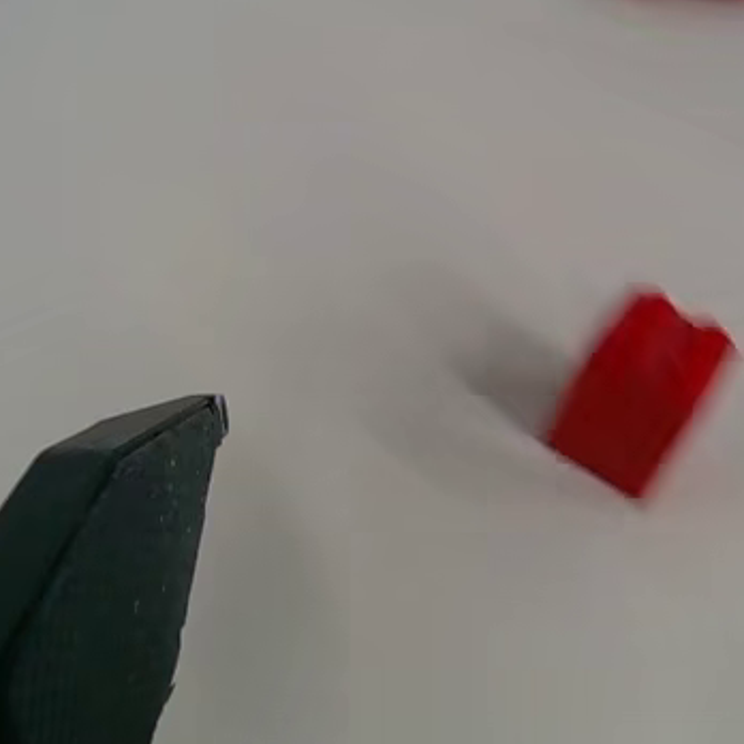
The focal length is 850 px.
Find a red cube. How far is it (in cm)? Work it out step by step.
Pixel: (623, 415)
Edges: (588, 469), (685, 318)
Span in the image = √((685 − 588)² + (469 − 318)²) = 179 px
Physical span ≈ 4.3 cm
Distance = focal length × physical span ÷ span in the image = 850 × 4.3 ÷ 179 = 20.4 cm
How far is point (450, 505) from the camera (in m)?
0.187
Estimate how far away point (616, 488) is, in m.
0.204
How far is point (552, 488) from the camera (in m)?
0.197
